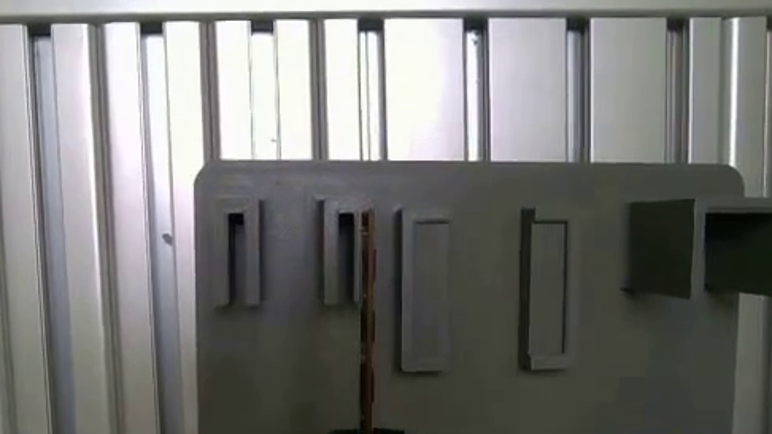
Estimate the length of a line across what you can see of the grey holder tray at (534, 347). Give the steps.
True size: about 20.4 cm
Edge pixels: (199, 336), (734, 342)
Apparent size = sqrt((734 - 199)^2 + (342 - 336)^2) = 535 px
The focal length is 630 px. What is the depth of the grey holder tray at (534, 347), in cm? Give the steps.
Distance from the camera = focal length * true size / apparent size = 630 * 20.4 / 535 = 24.0 cm
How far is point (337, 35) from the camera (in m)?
0.230
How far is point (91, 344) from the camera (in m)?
0.232
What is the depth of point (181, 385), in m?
0.236
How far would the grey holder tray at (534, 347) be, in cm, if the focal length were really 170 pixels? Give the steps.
Distance from the camera = focal length * true size / apparent size = 170 * 20.4 / 535 = 6.5 cm
